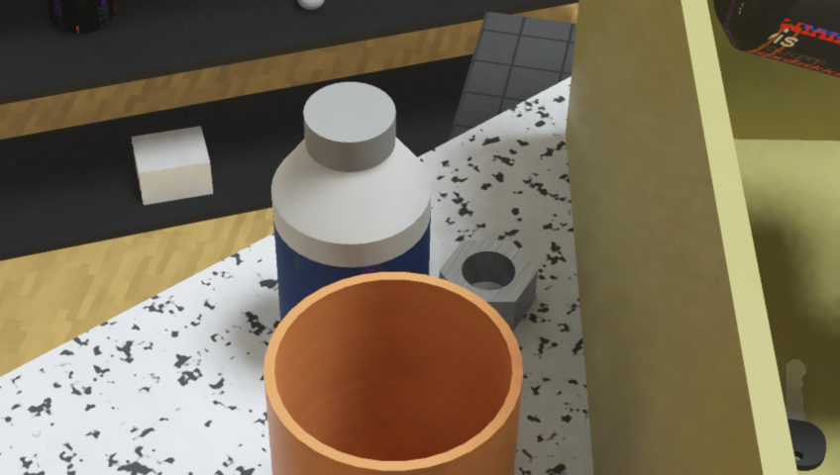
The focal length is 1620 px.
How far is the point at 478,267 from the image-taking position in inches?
24.52

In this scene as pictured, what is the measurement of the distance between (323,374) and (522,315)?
0.13m

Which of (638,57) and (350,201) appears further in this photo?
(350,201)

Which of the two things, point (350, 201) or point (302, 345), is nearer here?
point (302, 345)

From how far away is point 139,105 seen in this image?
195.1 cm

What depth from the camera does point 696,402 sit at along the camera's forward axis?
364mm

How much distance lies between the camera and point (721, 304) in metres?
0.34

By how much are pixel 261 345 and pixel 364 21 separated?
1133 millimetres

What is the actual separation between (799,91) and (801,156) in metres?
0.03

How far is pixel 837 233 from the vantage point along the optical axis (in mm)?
646

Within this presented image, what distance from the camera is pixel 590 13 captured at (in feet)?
1.96

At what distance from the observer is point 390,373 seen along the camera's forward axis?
0.51 m

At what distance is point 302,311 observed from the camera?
47.2 centimetres

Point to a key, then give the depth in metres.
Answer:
(800, 428), 0.573 metres

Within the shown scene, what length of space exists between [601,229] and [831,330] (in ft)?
0.38

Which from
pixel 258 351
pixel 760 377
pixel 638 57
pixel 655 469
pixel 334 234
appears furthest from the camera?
pixel 258 351

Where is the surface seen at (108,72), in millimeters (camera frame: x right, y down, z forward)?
(-315, -167, 1641)

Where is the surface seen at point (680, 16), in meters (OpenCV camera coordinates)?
(0.063, -0.054, 0.395)
